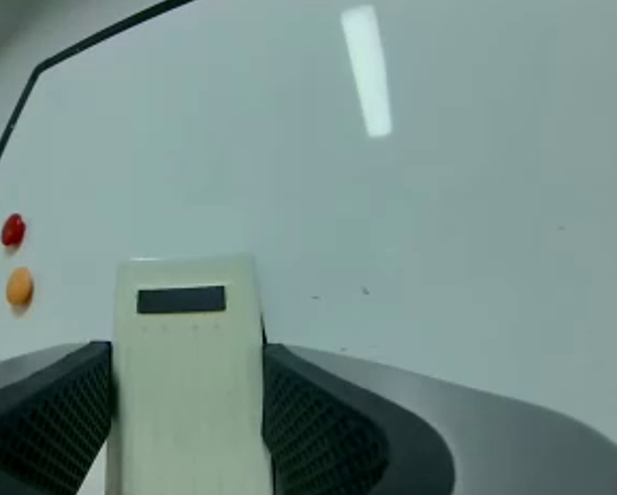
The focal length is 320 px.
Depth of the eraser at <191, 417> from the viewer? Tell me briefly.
The eraser at <191, 417> sits 94 millimetres from the camera.

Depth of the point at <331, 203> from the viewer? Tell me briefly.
The point at <331, 203> sits 156 millimetres from the camera.

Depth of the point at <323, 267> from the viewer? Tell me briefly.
The point at <323, 267> sits 149 millimetres from the camera.

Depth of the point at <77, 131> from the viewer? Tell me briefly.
The point at <77, 131> sits 217 millimetres from the camera.

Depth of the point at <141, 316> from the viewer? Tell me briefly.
The point at <141, 316> sits 99 millimetres from the camera.

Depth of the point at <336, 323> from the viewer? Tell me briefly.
The point at <336, 323> sits 141 millimetres from the camera.

